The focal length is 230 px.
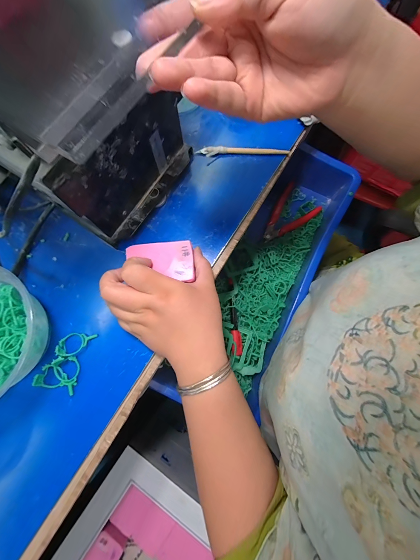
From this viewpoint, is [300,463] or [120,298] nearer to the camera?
[300,463]

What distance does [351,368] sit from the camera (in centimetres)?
18.0

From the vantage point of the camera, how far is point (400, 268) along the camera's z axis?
0.189 m

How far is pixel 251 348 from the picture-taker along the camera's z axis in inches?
14.63

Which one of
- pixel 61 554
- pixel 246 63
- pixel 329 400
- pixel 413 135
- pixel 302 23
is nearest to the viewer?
pixel 302 23

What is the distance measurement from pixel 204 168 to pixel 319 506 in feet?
1.125

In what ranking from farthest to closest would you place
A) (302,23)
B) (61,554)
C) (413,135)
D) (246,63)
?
(61,554) → (413,135) → (246,63) → (302,23)

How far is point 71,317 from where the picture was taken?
0.265 m

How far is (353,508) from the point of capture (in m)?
0.133

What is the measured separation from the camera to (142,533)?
36.7 cm

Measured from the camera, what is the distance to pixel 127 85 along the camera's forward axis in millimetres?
125

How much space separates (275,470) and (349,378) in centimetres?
13.7

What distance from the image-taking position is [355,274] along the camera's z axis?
21.5cm

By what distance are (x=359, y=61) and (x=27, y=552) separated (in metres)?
0.462

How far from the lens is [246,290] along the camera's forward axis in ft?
1.275

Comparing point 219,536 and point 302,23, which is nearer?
point 302,23

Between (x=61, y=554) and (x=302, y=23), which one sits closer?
(x=302, y=23)

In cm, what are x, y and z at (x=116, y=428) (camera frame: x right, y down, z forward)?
(-9.7, 15.4, 24.1)

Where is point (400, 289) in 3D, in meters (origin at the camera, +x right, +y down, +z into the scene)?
(0.151, 0.007, 0.185)

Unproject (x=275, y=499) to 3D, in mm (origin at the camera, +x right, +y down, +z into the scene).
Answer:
(61, 207, 219)

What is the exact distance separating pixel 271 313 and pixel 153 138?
29.4cm

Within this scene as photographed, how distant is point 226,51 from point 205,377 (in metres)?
0.245

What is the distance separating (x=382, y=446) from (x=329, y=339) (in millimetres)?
78
